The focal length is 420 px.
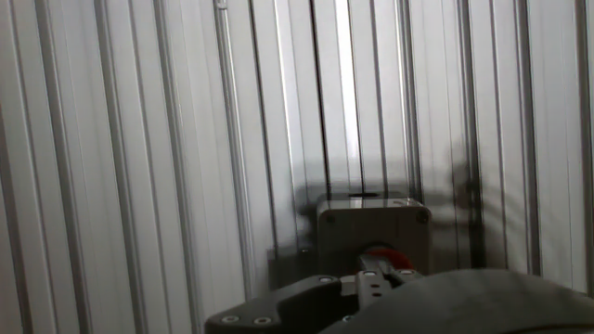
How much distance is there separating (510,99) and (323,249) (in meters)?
0.188

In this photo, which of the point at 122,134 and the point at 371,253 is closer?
the point at 371,253

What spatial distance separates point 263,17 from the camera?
31.9 cm

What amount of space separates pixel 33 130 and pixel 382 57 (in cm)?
27.4

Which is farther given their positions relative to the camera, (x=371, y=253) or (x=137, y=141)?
(x=137, y=141)

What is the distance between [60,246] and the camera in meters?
0.331

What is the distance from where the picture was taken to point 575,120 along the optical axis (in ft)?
1.067

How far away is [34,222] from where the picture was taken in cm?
32.9

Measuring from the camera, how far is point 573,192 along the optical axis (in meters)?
0.330

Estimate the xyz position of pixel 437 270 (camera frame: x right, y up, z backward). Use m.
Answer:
(0.107, -0.081, -0.334)

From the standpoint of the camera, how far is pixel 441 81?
0.323m

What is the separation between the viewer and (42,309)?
0.335 m

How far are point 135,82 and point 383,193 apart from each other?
21.0 cm

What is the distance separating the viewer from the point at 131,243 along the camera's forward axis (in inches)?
13.05

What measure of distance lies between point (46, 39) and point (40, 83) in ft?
0.109

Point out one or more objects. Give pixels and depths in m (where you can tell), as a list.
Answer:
- red dome (388,252)
- box (371,227): 0.265 m

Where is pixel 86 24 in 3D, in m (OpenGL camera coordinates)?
(-0.163, 0.109, -0.319)

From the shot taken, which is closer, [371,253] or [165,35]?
[371,253]
